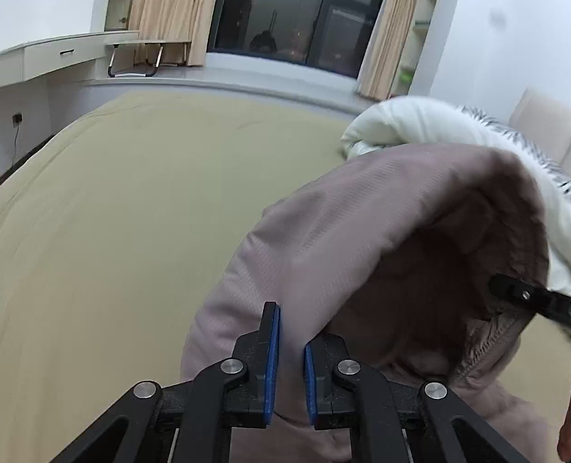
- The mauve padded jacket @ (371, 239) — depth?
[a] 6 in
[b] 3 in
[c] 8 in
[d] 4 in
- [d] 4 in
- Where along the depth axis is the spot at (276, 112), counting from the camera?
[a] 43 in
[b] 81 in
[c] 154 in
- [a] 43 in
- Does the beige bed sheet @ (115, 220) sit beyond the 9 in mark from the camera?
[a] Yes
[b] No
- [a] Yes
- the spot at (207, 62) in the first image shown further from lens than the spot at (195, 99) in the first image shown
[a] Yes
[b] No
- [a] Yes
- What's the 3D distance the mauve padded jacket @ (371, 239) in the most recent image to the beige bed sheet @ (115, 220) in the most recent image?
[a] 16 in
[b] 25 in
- [a] 16 in
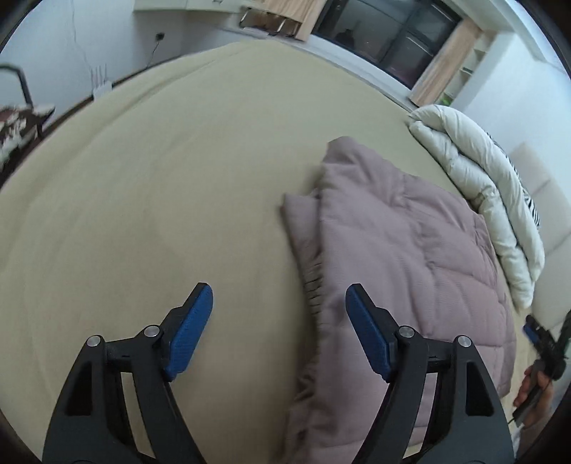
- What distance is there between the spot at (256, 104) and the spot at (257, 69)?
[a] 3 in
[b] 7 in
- [b] 7 in
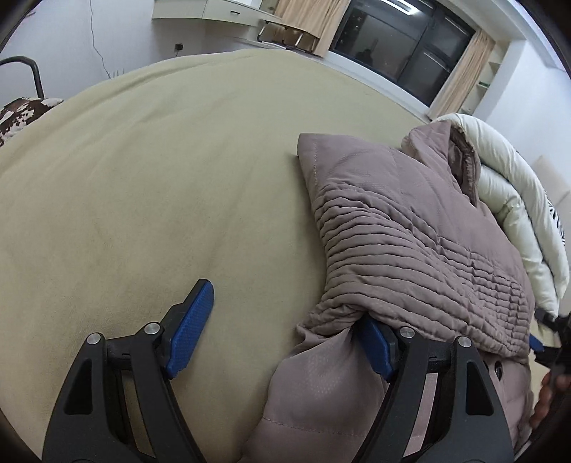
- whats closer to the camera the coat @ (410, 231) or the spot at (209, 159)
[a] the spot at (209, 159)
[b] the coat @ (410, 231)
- [b] the coat @ (410, 231)
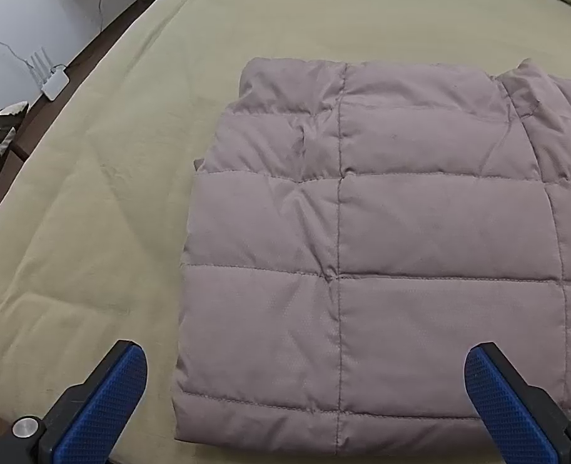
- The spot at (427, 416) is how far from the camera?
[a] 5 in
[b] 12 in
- [a] 5 in
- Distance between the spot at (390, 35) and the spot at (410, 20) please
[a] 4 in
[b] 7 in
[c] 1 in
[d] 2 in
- [d] 2 in
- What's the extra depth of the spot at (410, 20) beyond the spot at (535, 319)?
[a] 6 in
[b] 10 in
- [b] 10 in
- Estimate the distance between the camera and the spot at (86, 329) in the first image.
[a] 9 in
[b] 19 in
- [a] 9 in
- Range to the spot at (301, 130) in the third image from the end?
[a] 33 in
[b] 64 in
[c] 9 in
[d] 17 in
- [c] 9 in
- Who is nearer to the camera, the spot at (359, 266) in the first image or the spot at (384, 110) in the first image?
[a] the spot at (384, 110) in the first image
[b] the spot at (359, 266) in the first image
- [b] the spot at (359, 266) in the first image
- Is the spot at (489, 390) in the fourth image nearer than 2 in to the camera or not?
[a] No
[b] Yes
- [a] No
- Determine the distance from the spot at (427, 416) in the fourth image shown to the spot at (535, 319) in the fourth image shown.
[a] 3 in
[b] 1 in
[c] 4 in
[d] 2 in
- [a] 3 in
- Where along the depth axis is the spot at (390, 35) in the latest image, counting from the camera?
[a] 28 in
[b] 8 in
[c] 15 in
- [c] 15 in
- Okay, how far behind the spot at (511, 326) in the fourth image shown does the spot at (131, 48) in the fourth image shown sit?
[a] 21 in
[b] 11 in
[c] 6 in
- [b] 11 in
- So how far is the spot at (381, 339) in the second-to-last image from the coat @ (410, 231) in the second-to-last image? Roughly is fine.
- 3 in
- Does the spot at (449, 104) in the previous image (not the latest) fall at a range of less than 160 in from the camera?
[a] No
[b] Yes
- [b] Yes
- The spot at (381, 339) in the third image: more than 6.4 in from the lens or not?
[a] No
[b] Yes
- [a] No
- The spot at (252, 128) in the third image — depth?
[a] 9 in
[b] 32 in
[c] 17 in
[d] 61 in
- [a] 9 in
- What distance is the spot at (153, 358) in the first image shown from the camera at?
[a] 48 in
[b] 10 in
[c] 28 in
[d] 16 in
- [b] 10 in
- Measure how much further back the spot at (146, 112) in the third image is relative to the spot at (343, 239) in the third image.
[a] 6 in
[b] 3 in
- [b] 3 in
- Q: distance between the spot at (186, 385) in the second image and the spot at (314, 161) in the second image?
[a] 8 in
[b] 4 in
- [a] 8 in
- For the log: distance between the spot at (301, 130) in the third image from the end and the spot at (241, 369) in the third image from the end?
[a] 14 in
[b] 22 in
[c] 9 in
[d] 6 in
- [c] 9 in
